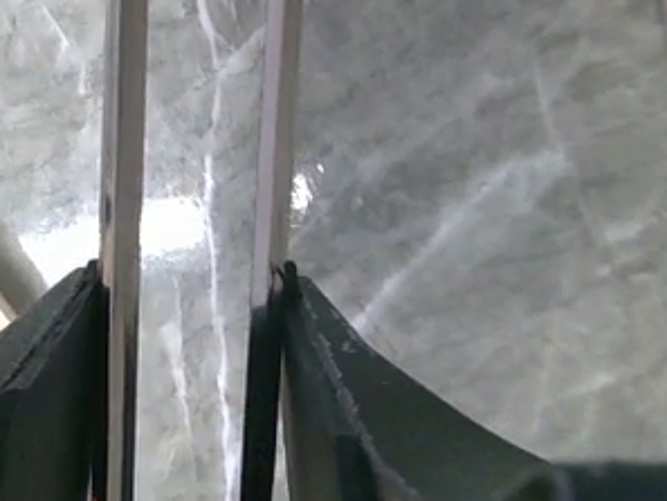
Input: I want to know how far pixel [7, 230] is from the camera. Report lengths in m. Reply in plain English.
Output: Looks like 0.227 m.
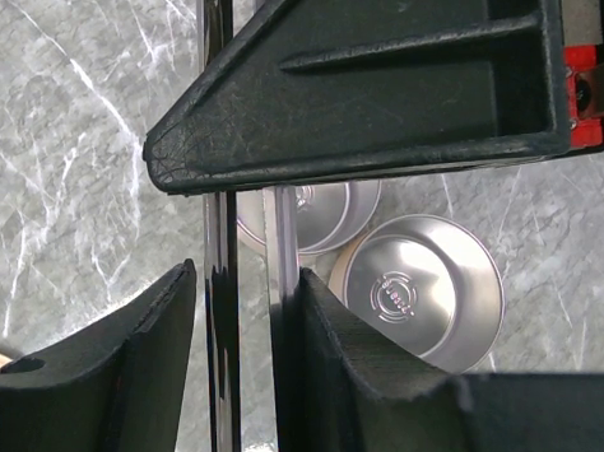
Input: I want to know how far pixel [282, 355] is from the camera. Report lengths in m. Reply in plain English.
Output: Looks like 0.121 m.
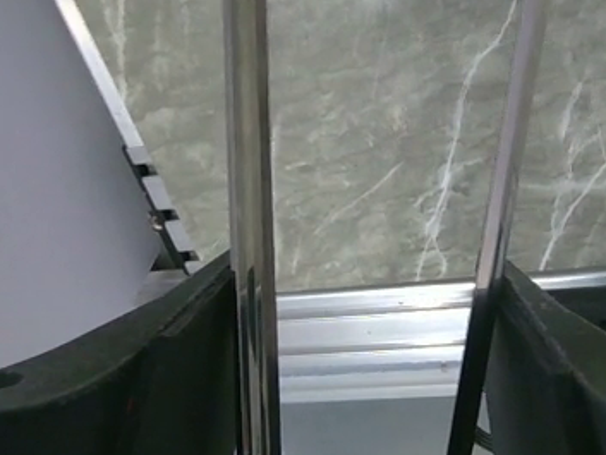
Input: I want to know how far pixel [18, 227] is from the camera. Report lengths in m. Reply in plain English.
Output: Looks like 0.295 m.
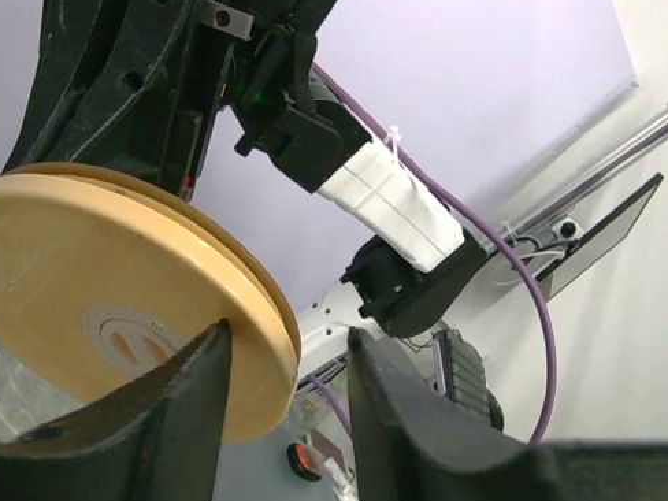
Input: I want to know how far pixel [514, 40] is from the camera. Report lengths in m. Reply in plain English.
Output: Looks like 0.804 m.
